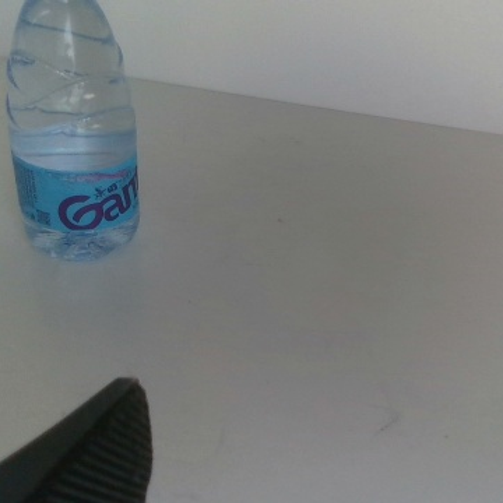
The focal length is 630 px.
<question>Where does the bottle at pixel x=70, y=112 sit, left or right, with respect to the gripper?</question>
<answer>left</answer>
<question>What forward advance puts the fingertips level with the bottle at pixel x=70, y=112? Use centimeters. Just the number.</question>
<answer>22.0</answer>
